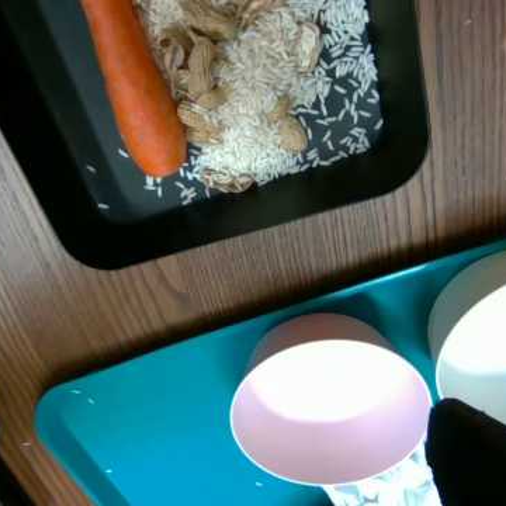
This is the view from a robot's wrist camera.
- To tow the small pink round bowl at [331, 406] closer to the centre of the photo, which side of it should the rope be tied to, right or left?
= left
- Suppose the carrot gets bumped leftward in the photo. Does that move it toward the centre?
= no
